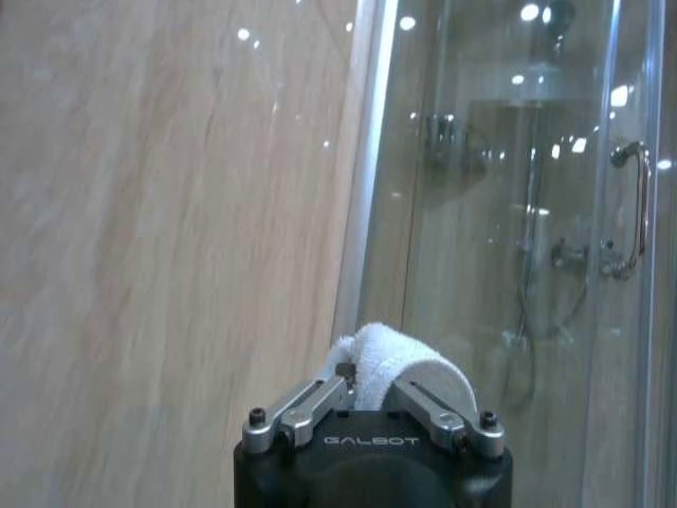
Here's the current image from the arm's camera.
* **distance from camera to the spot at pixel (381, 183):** 26.0 inches.
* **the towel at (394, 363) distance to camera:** 6.6 inches.
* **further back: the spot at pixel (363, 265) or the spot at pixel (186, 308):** The spot at pixel (363, 265).
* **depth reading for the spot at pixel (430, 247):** 24.4 inches.
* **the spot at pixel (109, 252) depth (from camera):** 9.5 inches.
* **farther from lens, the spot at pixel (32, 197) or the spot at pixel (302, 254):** The spot at pixel (302, 254).
